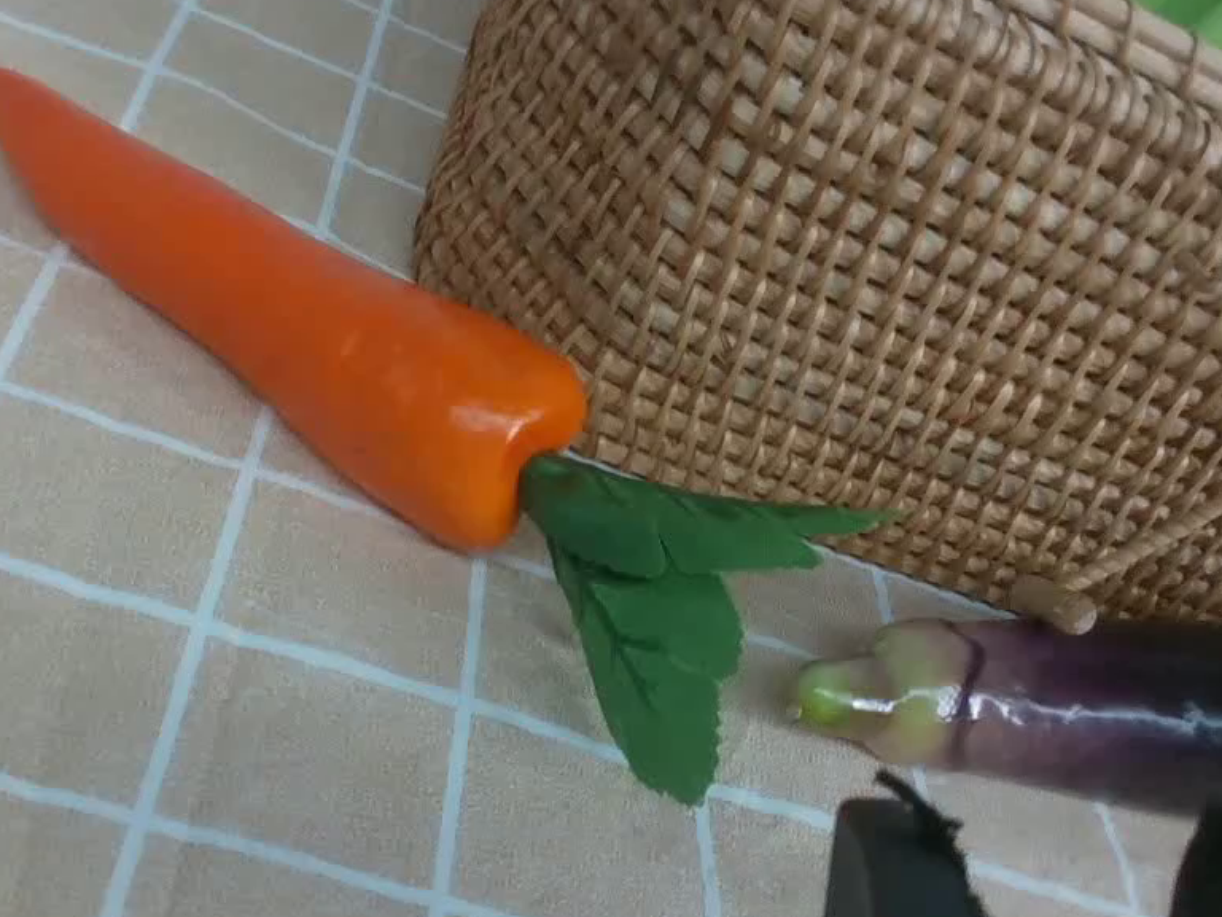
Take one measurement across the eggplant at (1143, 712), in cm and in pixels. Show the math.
Actual size ≈ 3.9 cm
Edge pixels: (1135, 808), (1152, 622)
Size in pixels = √((1152 - 1135)² + (808 - 622)²) = 187 px
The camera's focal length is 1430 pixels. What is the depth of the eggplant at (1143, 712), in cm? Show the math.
Depth = focal length × actual size / size in pixels = 1430 × 3.9 / 187 = 29.8 cm
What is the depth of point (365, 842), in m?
0.239
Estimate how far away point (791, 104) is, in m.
0.254
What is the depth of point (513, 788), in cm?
26.0
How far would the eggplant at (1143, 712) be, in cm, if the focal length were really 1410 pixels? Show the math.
Depth = focal length × actual size / size in pixels = 1410 × 3.9 / 187 = 29.4 cm
